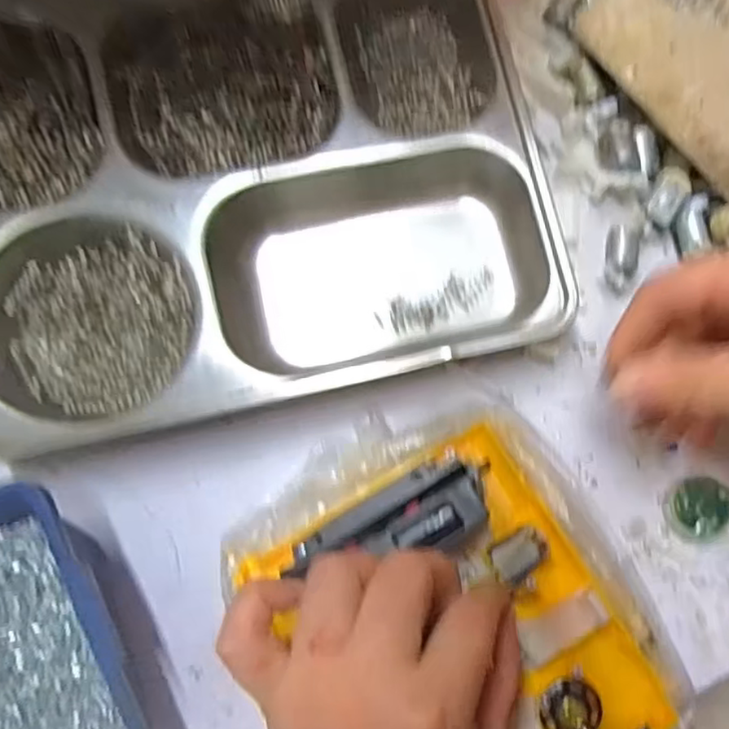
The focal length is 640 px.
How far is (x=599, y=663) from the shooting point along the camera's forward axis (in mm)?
264

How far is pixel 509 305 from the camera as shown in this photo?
0.339 metres

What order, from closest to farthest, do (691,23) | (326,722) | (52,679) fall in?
(326,722), (52,679), (691,23)

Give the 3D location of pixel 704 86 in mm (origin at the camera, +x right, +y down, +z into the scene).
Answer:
(180, -143, 328)

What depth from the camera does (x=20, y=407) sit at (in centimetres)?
33.1

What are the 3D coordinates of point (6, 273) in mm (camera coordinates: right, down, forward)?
(-156, -36, 348)

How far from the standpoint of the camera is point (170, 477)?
345 millimetres

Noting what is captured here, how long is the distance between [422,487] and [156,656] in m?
0.159

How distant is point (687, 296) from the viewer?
23.2 cm

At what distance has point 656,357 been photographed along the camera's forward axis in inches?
10.03

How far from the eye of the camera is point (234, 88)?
36.9 centimetres

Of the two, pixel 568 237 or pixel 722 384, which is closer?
pixel 722 384

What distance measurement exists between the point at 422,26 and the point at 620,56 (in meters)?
0.108

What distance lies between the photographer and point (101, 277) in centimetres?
35.2

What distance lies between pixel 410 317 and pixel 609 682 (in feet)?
0.679

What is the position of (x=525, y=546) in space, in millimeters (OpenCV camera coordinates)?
(73, 83, 270)

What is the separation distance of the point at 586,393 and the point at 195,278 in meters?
0.201

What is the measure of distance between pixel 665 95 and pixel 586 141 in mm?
46

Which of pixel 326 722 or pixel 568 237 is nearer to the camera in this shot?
pixel 326 722

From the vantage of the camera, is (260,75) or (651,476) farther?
(260,75)

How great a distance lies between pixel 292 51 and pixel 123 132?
0.302 ft

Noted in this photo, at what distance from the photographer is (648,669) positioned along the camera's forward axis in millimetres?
256

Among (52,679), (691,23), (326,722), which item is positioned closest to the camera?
(326,722)
